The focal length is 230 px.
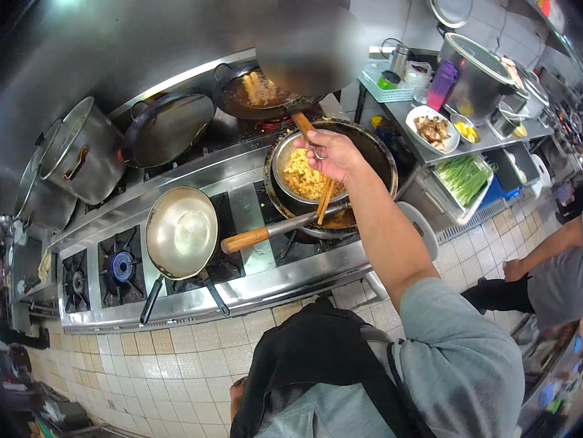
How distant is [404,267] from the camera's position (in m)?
0.32

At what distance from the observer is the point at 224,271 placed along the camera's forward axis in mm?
670

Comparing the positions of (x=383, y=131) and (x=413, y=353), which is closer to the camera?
(x=413, y=353)

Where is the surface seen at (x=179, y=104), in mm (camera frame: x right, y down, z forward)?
(-434, -440, 705)

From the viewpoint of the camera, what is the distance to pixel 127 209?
708mm

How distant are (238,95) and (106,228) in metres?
0.76

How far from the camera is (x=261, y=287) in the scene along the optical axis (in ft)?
2.18

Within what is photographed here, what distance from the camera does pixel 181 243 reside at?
666 mm

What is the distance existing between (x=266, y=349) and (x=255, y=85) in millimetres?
803

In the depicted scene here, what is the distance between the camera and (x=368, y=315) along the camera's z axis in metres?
1.24

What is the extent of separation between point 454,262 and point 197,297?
5.357 feet

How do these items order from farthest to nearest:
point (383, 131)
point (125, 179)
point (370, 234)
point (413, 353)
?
point (383, 131), point (125, 179), point (370, 234), point (413, 353)

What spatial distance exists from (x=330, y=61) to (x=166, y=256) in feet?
3.11

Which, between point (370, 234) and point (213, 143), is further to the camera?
point (213, 143)

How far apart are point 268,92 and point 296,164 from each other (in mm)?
293

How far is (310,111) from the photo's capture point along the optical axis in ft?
2.35

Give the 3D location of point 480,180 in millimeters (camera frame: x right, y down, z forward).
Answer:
(909, -187, 781)

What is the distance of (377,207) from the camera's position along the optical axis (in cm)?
36.7

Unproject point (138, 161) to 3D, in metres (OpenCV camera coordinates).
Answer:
(-0.580, -0.217, 0.684)

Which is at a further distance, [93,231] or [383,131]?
[383,131]

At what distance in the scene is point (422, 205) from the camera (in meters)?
0.97

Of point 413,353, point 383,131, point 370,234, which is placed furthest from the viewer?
point 383,131

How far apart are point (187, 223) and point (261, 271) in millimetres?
289
